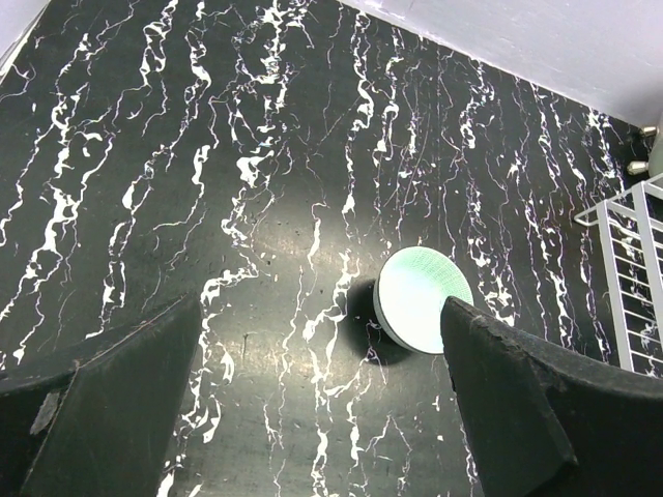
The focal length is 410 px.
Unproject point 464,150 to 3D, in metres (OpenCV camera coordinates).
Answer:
(0.206, -0.148, 0.594)

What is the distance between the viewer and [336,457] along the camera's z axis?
0.379m

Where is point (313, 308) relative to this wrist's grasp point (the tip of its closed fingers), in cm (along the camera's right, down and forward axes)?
(-0.9, 4.0, 27.7)

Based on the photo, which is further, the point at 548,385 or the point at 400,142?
the point at 400,142

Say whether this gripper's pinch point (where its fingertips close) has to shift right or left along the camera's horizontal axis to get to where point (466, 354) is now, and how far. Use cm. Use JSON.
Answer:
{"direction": "right", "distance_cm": 4.7}

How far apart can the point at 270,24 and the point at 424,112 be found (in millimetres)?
249

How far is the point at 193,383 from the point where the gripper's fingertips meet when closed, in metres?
0.261

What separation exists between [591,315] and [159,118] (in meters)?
0.612

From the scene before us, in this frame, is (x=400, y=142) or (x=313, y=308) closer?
(x=313, y=308)

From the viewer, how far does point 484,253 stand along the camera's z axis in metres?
0.534

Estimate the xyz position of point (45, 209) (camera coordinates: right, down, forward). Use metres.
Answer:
(-0.259, -0.039, 0.373)

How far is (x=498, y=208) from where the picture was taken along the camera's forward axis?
573 mm

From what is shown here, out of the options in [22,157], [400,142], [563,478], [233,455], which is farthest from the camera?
[400,142]

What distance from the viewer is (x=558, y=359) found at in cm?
9.3

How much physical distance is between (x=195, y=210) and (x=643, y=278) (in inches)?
26.24

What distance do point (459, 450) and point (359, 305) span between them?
183 mm

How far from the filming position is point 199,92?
1.564ft

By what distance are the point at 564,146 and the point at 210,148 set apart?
0.584 meters

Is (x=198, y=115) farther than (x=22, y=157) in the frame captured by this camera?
Yes

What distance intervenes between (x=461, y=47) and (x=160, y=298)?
0.624 meters

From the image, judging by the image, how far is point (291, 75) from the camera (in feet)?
1.756

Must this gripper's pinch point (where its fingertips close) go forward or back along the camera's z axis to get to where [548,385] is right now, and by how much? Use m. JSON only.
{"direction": "back", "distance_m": 0.062}

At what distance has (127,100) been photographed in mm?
442

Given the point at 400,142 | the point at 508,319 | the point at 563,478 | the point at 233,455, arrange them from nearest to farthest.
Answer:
the point at 563,478 → the point at 233,455 → the point at 508,319 → the point at 400,142

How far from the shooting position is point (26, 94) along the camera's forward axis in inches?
16.03

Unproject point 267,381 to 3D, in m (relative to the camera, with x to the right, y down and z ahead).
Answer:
(-0.053, 0.123, 0.384)

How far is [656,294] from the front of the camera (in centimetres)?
45.6
